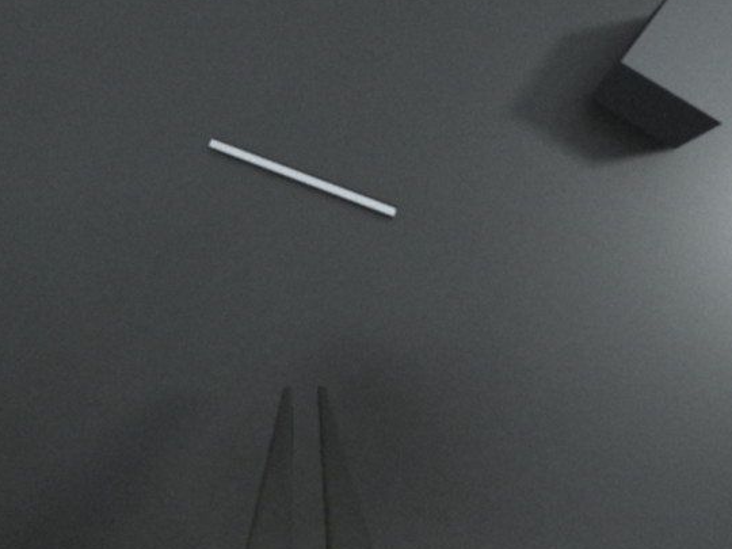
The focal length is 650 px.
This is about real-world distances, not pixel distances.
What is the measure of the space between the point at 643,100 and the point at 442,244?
68 millimetres

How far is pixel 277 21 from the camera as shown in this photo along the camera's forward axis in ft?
0.70

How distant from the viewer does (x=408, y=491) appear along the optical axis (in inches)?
8.11

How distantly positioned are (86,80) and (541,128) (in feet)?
0.50

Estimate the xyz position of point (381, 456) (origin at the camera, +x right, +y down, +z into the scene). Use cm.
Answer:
(0.4, 5.7, 20.7)

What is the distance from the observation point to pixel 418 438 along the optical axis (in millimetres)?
206

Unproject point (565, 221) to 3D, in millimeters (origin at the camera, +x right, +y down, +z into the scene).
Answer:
(60, -16, 206)

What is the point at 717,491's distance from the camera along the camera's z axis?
0.661 feet

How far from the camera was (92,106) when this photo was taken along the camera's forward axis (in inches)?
8.51

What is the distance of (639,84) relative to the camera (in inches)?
7.21

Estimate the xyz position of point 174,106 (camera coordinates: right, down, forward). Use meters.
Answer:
(-0.066, -0.057, 0.214)

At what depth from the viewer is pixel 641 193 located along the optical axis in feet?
0.67

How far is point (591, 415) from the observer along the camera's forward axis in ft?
0.67

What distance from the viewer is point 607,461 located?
0.667 feet
